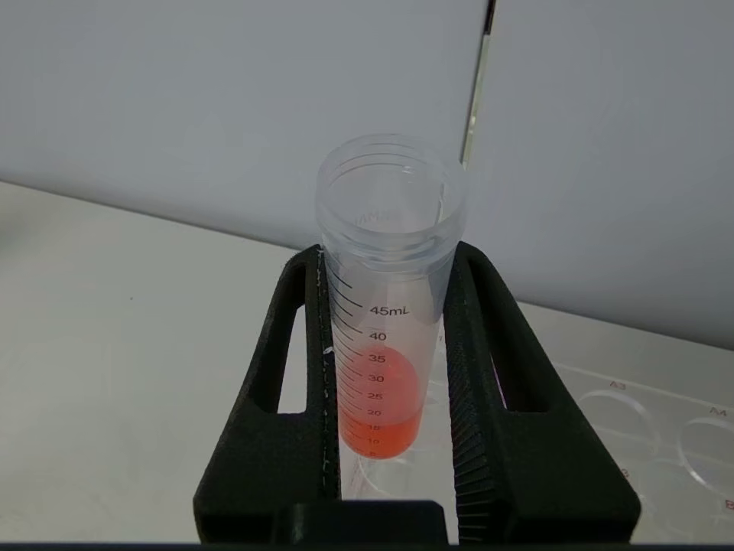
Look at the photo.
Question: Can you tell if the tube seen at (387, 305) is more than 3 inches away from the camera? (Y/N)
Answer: Y

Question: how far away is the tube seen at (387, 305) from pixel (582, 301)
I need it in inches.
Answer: My estimate is 9.7 inches.

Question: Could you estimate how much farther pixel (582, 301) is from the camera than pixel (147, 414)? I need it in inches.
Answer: Looks like 2.4 inches.

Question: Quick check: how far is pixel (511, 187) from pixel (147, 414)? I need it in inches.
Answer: Roughly 9.4 inches.

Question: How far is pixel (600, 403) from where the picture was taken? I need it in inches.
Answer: Close to 10.6 inches.

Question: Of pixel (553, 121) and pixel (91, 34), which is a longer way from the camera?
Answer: Looks like pixel (91, 34).

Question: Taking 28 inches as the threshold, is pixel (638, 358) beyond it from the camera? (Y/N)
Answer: N

